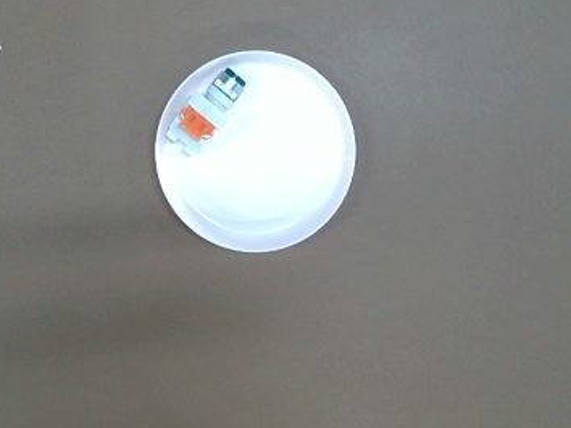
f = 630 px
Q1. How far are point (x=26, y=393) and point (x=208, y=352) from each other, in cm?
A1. roughly 18.9 cm

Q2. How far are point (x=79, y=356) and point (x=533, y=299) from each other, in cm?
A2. roughly 45.1 cm

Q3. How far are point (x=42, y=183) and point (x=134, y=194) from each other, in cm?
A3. roughly 8.8 cm

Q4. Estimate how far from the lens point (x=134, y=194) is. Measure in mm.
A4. roughly 589 mm

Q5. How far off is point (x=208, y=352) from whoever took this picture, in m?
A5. roughly 0.613 m

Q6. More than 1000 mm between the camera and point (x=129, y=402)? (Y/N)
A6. N

